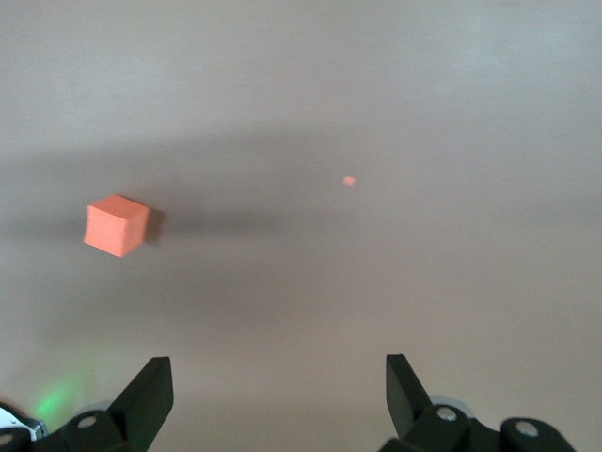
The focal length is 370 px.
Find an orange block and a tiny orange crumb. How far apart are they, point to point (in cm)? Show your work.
Orange block: pixel (118, 225), depth ≈ 50.7 cm
Tiny orange crumb: pixel (348, 180), depth ≈ 48.8 cm
Offset across the image ≈ 32.5 cm
Depth offset = 50.7 - 48.8 = 1.9 cm
Distance = √(offset across the image² + depth offset²) = √(32.5² + 1.9²) = 32.6 cm
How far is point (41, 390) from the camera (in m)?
0.76
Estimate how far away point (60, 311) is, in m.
0.67
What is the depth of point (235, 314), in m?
0.60
